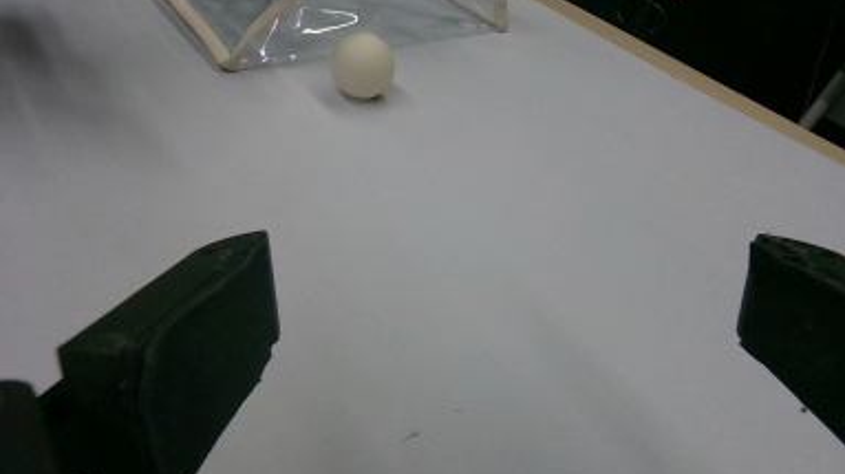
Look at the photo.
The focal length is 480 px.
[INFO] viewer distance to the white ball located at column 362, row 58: 29 centimeters
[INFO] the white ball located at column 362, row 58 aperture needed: 4 centimeters
